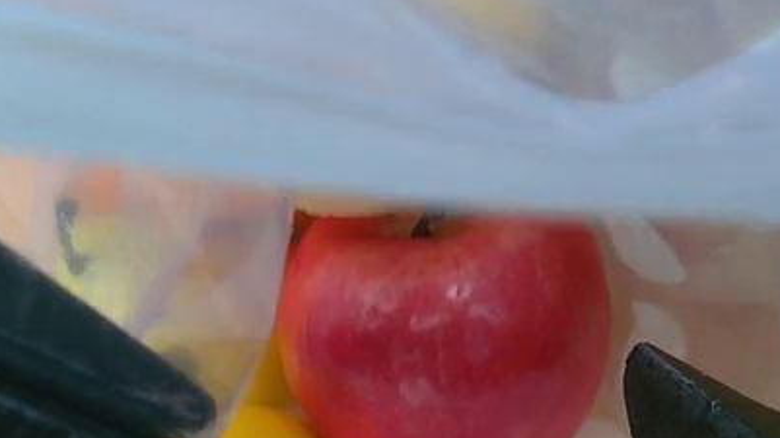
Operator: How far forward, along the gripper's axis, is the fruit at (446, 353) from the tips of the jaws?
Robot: approx. 7 mm
